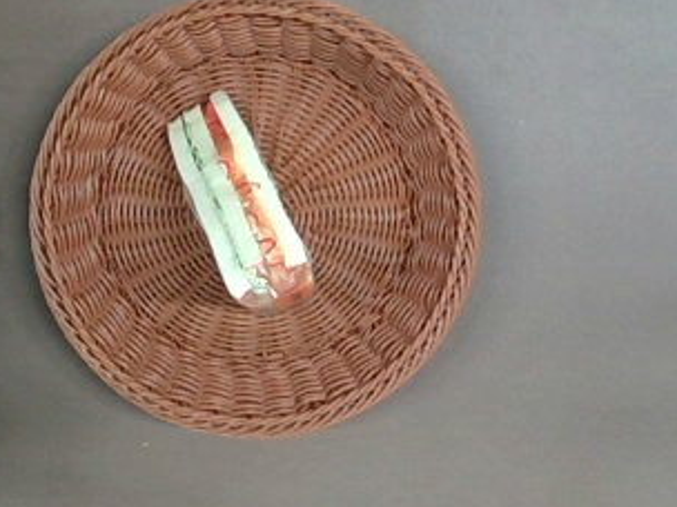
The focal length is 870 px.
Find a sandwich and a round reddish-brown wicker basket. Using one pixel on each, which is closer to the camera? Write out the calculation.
Sandwich: pixel (241, 205), depth ≈ 51.0 cm
Round reddish-brown wicker basket: pixel (370, 118), depth ≈ 58.8 cm
Comparison: 51.0 < 58.8
Answer: sandwich
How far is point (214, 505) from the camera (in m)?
0.642
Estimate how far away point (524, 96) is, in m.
0.603
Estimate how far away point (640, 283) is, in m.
0.623
